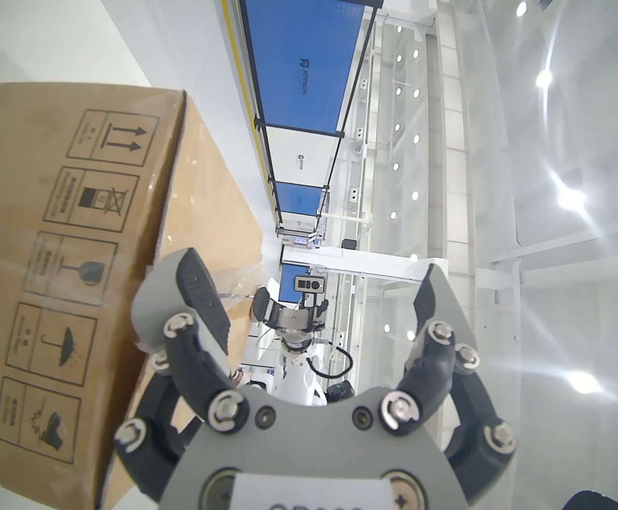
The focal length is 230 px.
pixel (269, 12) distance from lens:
1730 mm
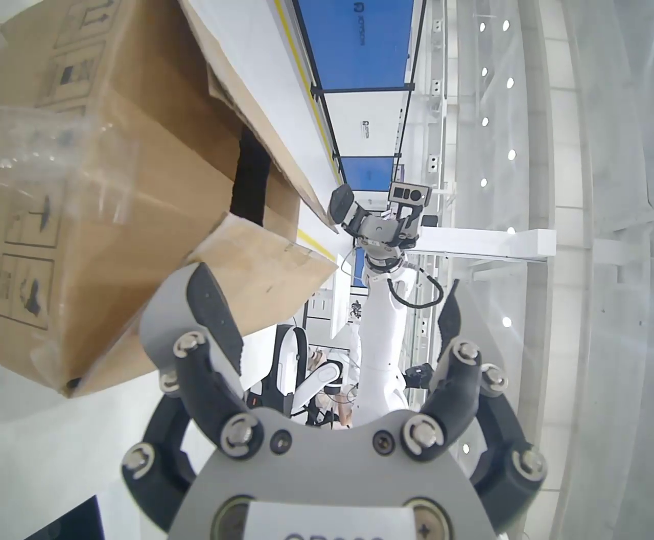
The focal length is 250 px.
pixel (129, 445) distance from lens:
303 mm
